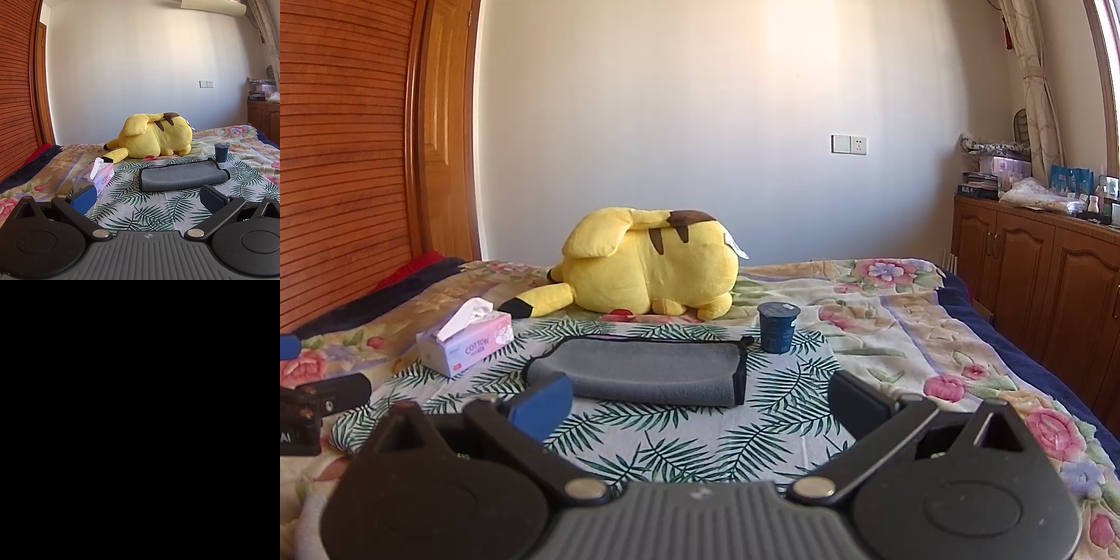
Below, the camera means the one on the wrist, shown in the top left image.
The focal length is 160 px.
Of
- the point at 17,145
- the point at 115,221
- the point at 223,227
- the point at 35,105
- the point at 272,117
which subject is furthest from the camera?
the point at 272,117

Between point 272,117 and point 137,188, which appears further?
point 272,117

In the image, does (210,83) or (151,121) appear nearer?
(151,121)

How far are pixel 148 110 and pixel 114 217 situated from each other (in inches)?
60.76

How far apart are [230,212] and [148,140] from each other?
0.71 m

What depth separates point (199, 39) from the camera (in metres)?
1.55

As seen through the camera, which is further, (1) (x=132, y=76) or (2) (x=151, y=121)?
(1) (x=132, y=76)

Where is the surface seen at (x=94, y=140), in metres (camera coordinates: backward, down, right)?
(-1.905, -0.005, -0.555)

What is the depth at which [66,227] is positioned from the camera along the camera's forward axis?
6.0 cm

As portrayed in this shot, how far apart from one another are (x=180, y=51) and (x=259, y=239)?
1.93 meters

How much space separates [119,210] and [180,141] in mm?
515

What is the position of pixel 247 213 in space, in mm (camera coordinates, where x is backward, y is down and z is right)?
(-73, 44, 64)

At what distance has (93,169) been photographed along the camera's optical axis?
0.48 metres

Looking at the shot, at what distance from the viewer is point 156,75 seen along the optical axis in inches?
66.52

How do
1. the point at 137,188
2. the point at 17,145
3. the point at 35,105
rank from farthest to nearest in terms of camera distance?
the point at 35,105 → the point at 17,145 → the point at 137,188

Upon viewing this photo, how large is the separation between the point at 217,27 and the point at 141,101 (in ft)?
4.62

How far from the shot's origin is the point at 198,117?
5.872ft

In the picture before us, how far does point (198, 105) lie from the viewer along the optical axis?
1.75 m

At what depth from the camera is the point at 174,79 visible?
1.70m

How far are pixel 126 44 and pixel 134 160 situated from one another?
1468 mm

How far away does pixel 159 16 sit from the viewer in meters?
1.49

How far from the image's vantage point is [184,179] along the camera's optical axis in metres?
0.47

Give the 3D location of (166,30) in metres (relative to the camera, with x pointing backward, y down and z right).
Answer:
(-1.540, -1.293, 0.289)
